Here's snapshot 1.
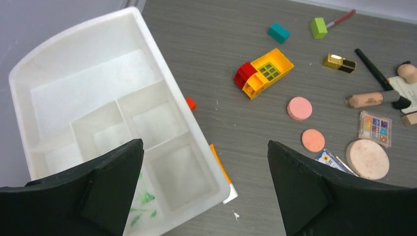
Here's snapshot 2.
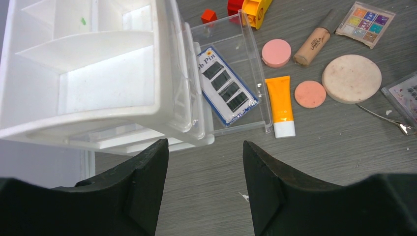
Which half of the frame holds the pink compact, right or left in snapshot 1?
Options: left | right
right
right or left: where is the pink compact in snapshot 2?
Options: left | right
right
